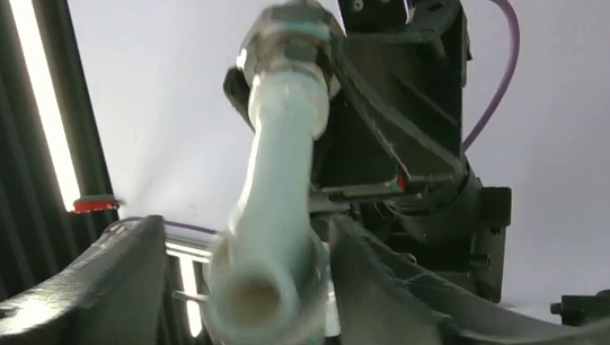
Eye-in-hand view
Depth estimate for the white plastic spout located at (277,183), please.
14.3cm

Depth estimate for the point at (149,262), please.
11.5cm

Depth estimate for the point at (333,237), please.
14.0cm

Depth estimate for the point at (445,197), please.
28.2cm

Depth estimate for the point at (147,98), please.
85.9cm

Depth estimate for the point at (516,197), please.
73.8cm

